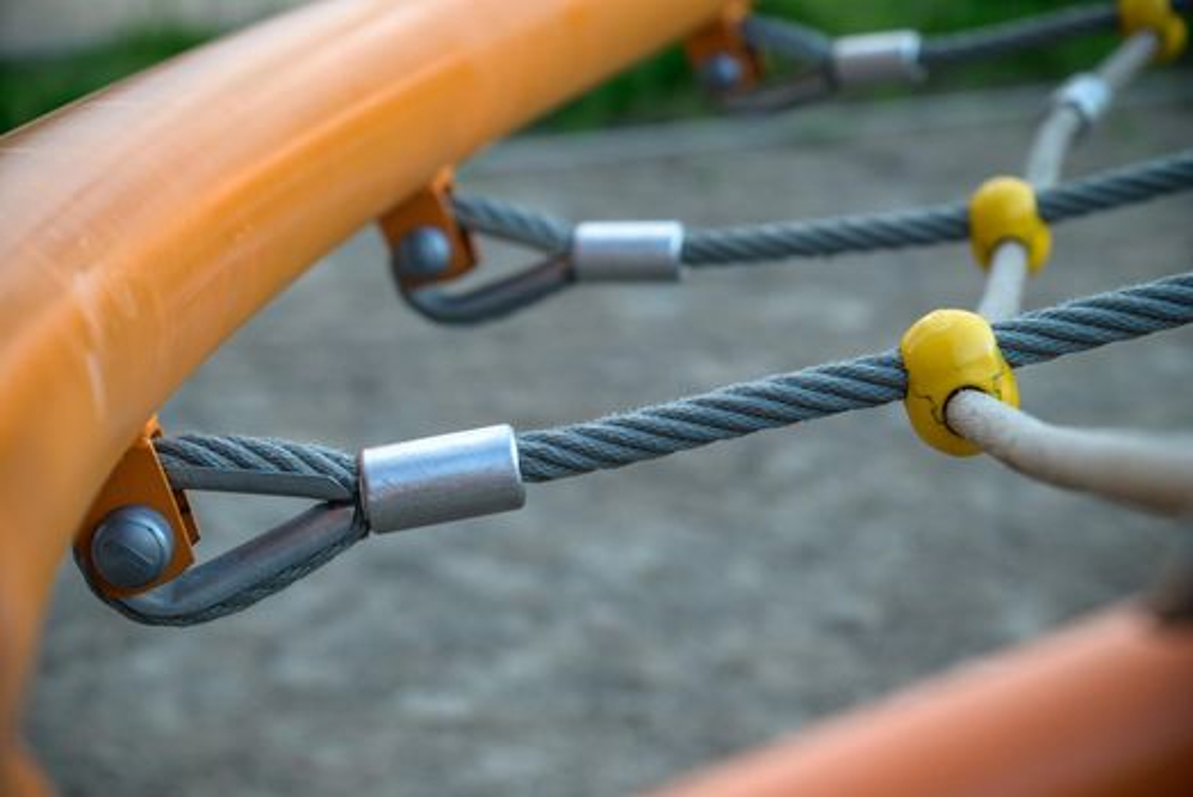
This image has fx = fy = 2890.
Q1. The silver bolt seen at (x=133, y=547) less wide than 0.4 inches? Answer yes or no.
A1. no

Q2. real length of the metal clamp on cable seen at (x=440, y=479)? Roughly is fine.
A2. 2 inches

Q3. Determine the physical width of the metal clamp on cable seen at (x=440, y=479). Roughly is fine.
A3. 1 inch

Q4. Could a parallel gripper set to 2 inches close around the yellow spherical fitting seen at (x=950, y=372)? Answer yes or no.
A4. yes

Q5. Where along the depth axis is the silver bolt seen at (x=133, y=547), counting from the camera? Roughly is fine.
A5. 32 inches

